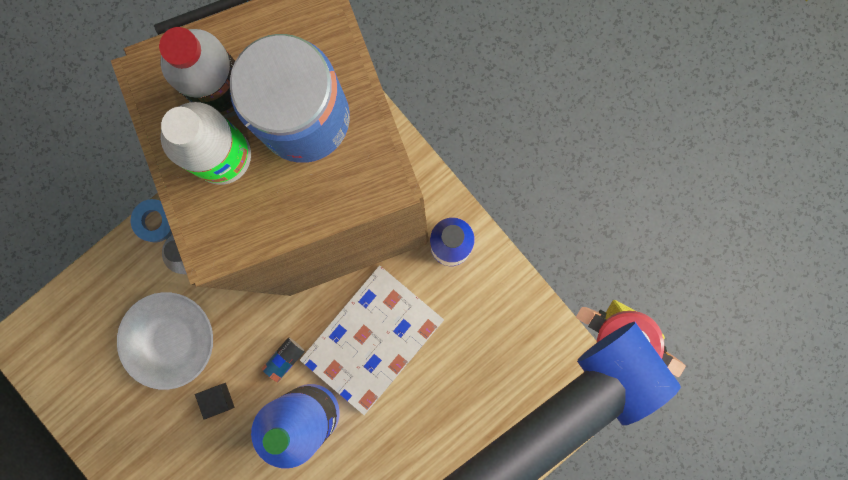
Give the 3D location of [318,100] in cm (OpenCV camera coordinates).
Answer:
(-8.4, -11.1, 75.0)

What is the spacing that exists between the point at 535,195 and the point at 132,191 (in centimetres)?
91.8

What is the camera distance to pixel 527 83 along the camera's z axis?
2.165 meters

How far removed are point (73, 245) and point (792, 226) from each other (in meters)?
1.628

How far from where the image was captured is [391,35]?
85.73 inches

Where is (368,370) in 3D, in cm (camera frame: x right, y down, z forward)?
(-8.3, 19.5, 141.5)

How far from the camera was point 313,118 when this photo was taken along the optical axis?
0.750 m

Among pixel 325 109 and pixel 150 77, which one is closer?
pixel 325 109

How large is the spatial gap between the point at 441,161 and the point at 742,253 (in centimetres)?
97.8

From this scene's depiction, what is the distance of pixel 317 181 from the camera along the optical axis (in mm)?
884

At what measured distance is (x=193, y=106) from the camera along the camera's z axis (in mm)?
780

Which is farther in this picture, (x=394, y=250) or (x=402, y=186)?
(x=394, y=250)

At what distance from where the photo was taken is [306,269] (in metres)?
1.118

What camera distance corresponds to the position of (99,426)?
56.32 inches

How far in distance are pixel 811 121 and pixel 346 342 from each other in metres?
1.306

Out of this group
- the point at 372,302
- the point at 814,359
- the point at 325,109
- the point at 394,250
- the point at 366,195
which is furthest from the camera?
the point at 814,359

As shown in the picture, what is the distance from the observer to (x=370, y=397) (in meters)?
1.412
